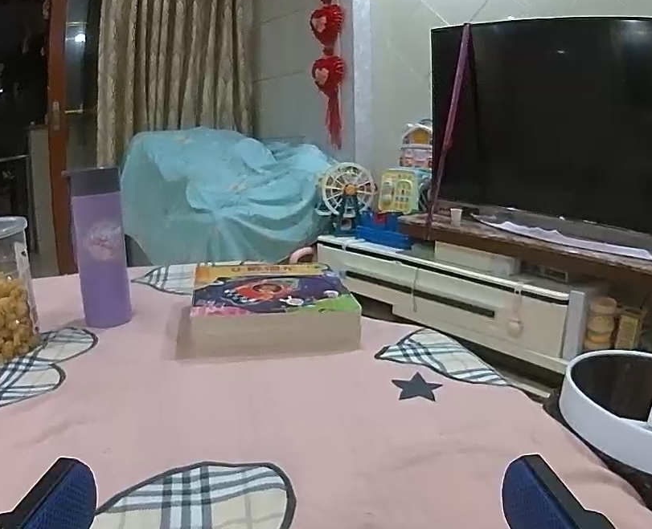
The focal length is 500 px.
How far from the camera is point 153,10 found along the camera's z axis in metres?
2.471

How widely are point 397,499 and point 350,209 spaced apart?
1.946 metres

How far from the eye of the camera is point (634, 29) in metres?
1.207

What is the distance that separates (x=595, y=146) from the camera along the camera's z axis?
1.399m

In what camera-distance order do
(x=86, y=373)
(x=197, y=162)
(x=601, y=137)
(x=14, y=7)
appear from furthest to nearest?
(x=14, y=7), (x=197, y=162), (x=601, y=137), (x=86, y=373)

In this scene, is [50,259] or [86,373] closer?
[86,373]

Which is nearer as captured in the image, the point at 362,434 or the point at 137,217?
the point at 362,434

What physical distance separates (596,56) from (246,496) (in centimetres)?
162.4

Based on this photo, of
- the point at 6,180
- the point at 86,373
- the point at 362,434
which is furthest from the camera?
the point at 6,180

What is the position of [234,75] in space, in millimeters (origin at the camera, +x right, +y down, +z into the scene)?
(-554, -1199, 2920)

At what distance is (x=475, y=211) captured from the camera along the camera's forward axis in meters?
1.829

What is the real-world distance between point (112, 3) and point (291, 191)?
60.32 inches

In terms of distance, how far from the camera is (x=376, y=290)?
1.955 metres

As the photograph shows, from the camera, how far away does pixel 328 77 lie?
2322 millimetres

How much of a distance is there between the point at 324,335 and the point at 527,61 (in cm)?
145.8

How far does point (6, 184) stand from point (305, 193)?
2566 millimetres

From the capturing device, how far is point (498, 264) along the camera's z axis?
1.600 meters

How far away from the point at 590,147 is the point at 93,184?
1.453m

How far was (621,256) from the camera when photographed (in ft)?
4.306

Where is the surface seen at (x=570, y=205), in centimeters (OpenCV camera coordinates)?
(81.2, -21.1, 150.7)

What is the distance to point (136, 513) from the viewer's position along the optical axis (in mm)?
253

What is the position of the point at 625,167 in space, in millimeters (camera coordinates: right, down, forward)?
(933, -325, 1327)
